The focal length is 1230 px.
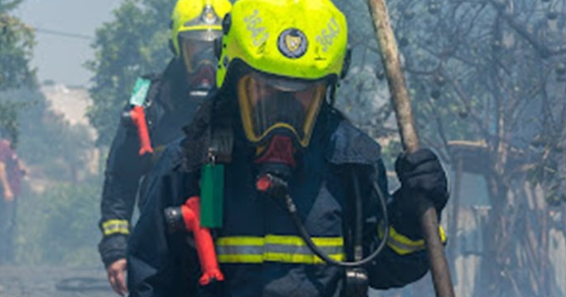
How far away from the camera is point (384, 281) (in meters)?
4.16

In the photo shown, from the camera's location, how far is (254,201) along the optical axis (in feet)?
13.1

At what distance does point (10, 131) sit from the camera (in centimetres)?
1368

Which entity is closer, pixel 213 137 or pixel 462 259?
pixel 213 137

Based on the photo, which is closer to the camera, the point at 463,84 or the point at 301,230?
the point at 301,230

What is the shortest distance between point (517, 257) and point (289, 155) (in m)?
10.2

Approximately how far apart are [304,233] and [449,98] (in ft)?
38.1

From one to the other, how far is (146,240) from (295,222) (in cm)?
49

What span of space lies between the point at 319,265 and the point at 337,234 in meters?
0.12

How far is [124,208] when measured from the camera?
6693mm

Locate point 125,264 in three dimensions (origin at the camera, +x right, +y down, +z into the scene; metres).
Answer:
(-0.81, 0.60, 6.33)

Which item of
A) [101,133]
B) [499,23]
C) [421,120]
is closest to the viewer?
[499,23]

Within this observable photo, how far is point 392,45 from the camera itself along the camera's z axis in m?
3.92

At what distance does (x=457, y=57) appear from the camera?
12.8 metres

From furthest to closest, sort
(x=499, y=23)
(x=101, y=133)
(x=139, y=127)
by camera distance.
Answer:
(x=101, y=133)
(x=499, y=23)
(x=139, y=127)

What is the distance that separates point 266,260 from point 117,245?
2575mm

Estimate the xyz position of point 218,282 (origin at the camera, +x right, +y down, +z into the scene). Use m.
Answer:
(-0.21, 0.43, 3.92)

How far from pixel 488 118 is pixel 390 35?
35.7ft

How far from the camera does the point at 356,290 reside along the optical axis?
3.92 m

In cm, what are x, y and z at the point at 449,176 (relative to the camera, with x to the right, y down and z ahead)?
(279, 47, 2057)

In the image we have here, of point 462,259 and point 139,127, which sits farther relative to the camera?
point 462,259

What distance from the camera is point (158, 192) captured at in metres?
4.03

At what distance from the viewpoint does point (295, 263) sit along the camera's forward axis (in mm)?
3923
